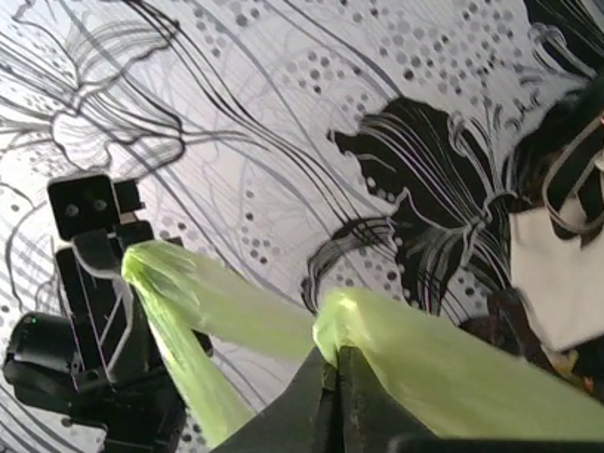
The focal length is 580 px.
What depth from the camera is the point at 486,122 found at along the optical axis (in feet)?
2.762

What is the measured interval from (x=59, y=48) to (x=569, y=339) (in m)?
0.740

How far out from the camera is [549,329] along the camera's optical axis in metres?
0.757

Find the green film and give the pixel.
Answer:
[452, 364]

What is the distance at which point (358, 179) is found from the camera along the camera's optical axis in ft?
2.703

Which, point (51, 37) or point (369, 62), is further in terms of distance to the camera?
point (369, 62)

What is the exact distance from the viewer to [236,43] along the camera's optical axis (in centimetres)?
76.7

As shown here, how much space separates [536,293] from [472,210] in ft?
0.517

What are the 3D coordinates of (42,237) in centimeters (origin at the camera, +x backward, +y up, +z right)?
(-76.5, -1.5, -33.6)

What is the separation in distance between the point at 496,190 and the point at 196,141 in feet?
1.455

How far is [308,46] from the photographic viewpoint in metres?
0.782

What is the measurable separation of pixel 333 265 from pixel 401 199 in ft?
0.455

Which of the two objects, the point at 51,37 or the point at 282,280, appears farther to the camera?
the point at 282,280

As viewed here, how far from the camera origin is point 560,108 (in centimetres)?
85.8

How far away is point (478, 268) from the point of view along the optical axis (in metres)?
0.878

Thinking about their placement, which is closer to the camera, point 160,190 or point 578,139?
point 578,139

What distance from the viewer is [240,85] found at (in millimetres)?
776

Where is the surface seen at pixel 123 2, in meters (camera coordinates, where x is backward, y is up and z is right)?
(-0.739, 0.271, -0.216)
